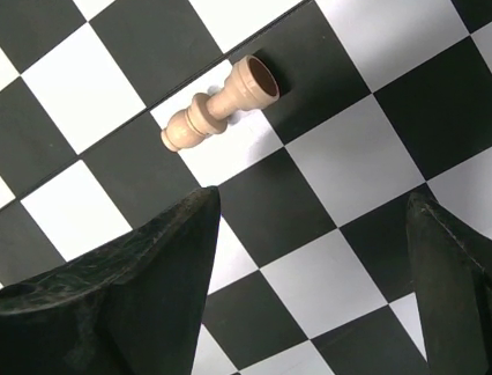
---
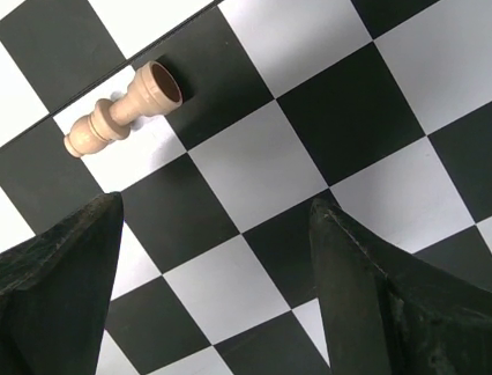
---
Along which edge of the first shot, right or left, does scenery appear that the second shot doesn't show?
left
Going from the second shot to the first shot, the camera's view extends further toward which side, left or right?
left
